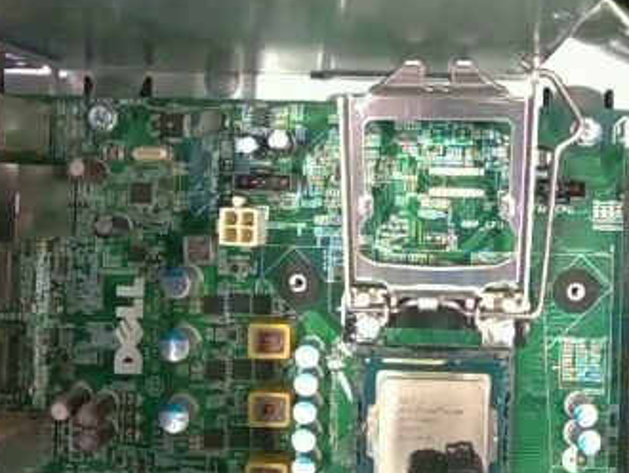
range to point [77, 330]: 0.218m
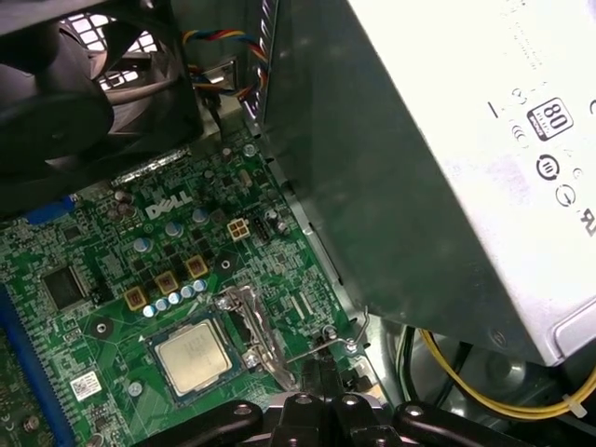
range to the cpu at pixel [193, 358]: 0.200m
